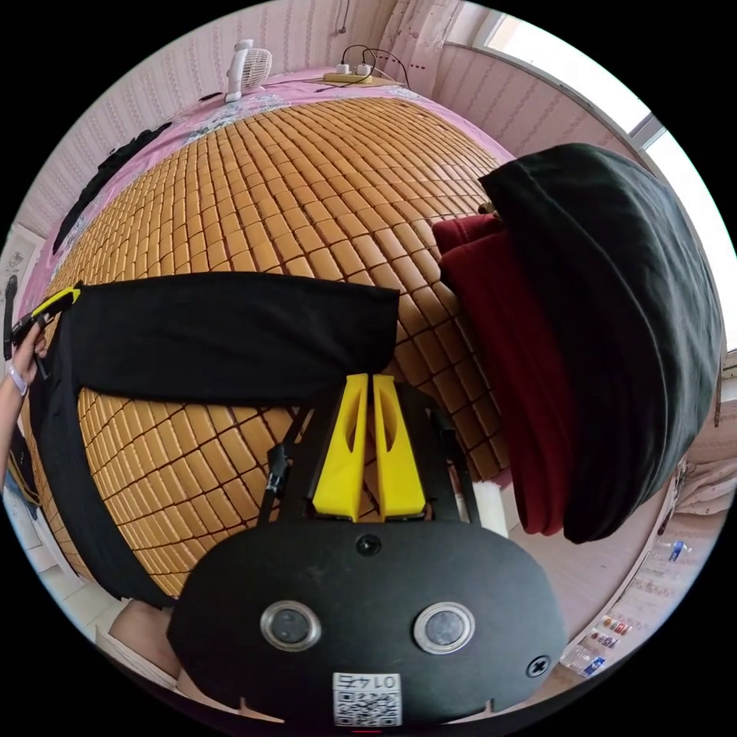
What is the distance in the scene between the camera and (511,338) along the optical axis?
0.329 feet

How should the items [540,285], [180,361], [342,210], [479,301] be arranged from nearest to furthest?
[540,285] → [479,301] → [180,361] → [342,210]

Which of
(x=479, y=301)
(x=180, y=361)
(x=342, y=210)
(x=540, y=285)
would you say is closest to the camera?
(x=540, y=285)

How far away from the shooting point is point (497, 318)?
0.341 ft

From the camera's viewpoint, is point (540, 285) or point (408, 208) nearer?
point (540, 285)

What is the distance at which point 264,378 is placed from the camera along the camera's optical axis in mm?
171

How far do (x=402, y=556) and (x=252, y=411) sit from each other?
16.8cm

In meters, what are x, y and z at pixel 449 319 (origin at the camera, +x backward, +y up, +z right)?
(-0.204, 0.056, 0.080)

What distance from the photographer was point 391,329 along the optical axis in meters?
0.192

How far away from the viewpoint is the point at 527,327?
94 mm

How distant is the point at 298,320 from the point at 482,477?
0.768ft

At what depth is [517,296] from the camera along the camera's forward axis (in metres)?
0.096

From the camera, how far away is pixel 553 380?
0.087 meters

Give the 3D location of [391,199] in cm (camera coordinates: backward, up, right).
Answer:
(-22.2, 22.6, 2.8)

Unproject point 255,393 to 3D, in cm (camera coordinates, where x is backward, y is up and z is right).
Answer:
(-16.9, -1.6, -9.8)

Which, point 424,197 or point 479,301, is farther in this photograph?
point 424,197

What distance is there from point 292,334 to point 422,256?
0.161 m

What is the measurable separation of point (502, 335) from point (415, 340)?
0.097 metres

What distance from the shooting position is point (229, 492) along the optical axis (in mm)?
153

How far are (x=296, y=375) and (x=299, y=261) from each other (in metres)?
0.116

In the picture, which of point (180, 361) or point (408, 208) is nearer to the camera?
point (180, 361)

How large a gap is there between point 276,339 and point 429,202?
26.5 centimetres

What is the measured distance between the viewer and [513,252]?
9.6 cm
